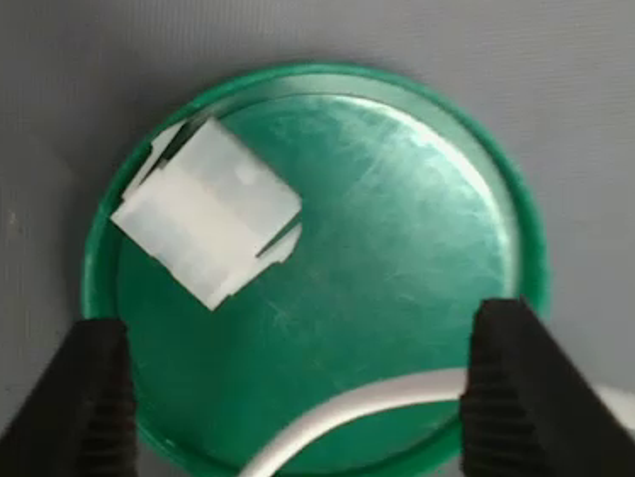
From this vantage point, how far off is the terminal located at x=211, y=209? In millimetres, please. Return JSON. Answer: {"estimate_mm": 196}
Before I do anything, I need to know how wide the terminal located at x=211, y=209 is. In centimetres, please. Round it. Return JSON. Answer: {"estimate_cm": 3}
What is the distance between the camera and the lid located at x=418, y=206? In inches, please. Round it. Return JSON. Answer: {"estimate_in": 8}
